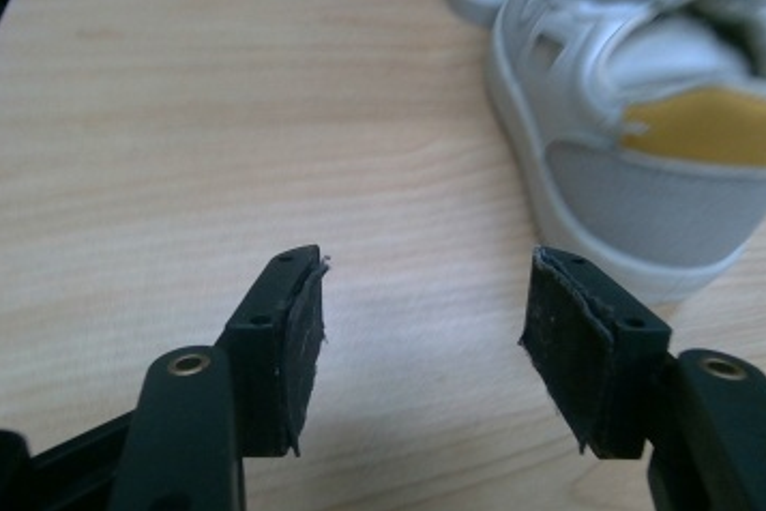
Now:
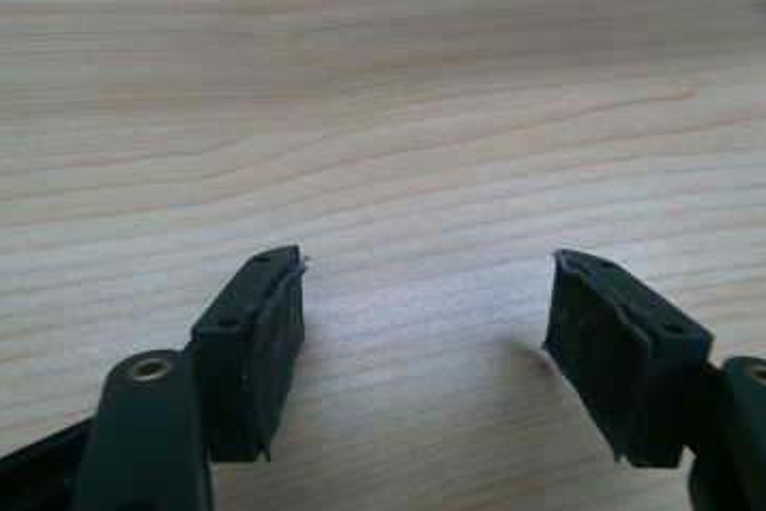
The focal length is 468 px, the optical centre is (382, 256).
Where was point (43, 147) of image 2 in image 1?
[289, 145]
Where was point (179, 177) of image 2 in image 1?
[388, 169]
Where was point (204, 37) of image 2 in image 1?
[383, 67]
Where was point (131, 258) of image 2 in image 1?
[368, 223]
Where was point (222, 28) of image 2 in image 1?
[395, 61]
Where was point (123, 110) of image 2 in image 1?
[337, 120]
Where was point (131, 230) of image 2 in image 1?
[364, 204]
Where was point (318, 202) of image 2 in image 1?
[490, 190]
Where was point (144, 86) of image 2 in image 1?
[348, 103]
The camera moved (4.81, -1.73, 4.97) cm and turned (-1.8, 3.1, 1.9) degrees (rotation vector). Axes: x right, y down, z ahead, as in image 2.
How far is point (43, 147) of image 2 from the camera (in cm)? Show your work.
Match in image 1: (289, 145)
Lens distortion: small
With the camera's turn undone = (289, 145) rotated by (1.8, -3.1, -1.9) degrees = (258, 131)
Parallax in x = 258 - 43 = 215 px
Pixels from centre = 258 - 382 = -124 px
Depth = (focal length * move right - pixels from centre * move ahead) / parallax = (468 * 4.81 - (-124) * 4.97) / 215 = (2251.08 - (-616.28)) / 215 = 2867.36 / 215 = 13.3 cm
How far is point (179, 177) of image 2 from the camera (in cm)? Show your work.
Match in image 1: (388, 169)
Lens distortion: small
With the camera's turn undone = (388, 169) rotated by (1.8, -3.1, -1.9) degrees = (359, 154)
Parallax in x = 359 - 179 = 180 px
Pixels from centre = 359 - 382 = -23 px
Depth = (focal length * move right - pixels from centre * move ahead) / parallax = (468 * 4.81 - (-23) * 4.97) / 180 = (2251.08 - (-114.31)) / 180 = 2365.39 / 180 = 13.1 cm
